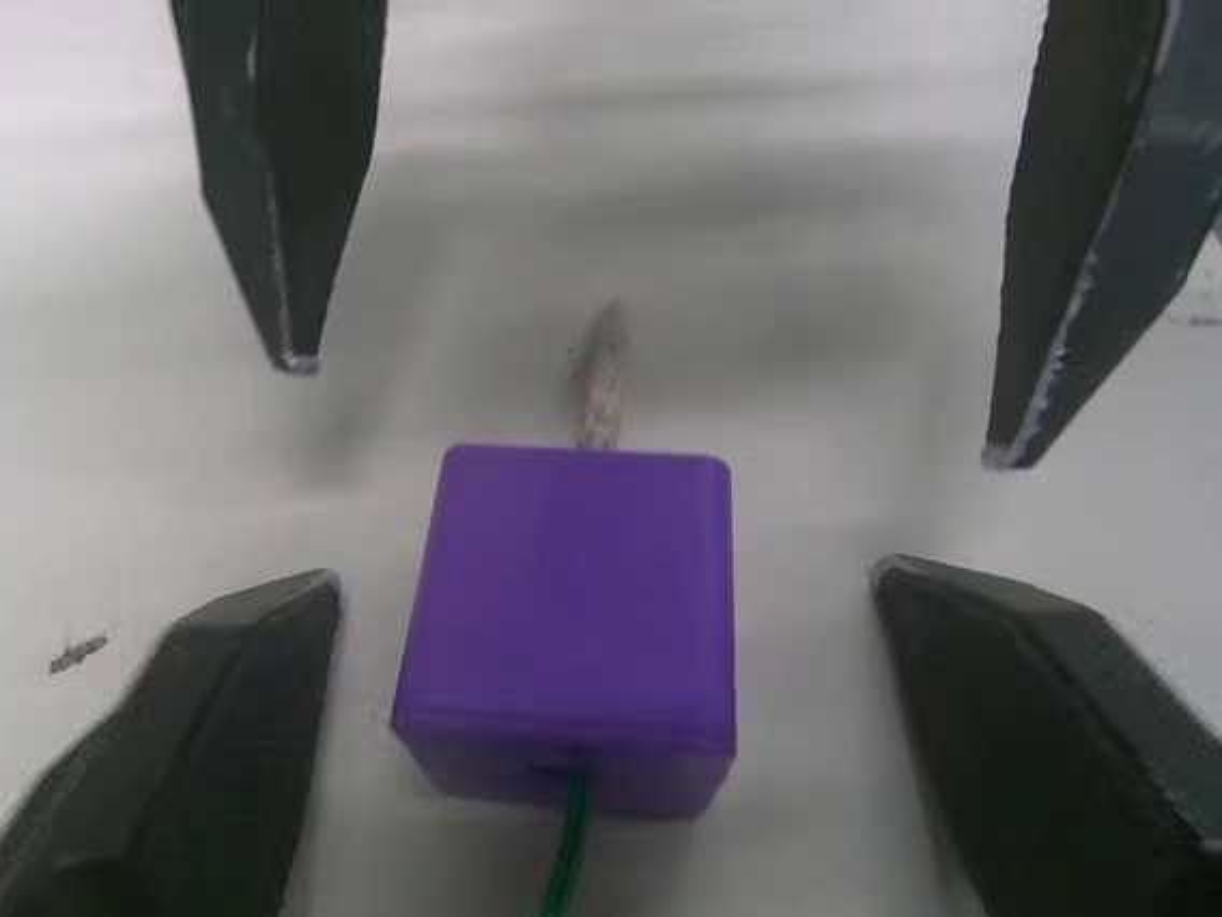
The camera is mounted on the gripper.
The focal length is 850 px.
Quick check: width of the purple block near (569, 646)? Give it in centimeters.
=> Something like 2.9 cm.
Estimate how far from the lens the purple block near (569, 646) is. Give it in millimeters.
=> The camera is 76 mm from the purple block near (569, 646).
